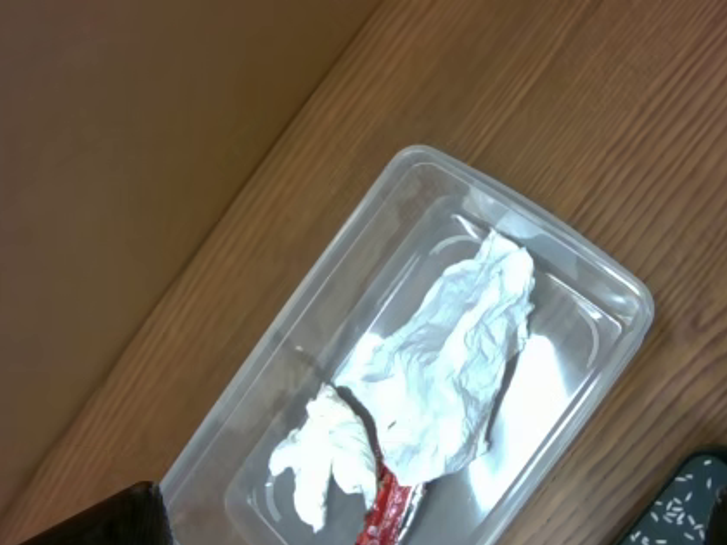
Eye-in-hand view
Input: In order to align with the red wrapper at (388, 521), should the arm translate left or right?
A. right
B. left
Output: B.
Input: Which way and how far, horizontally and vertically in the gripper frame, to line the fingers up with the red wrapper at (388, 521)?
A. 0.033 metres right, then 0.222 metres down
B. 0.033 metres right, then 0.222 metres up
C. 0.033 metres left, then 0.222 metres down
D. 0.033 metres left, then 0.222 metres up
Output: C.
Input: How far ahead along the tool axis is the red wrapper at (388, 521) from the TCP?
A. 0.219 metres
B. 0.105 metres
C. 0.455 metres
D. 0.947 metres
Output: A.
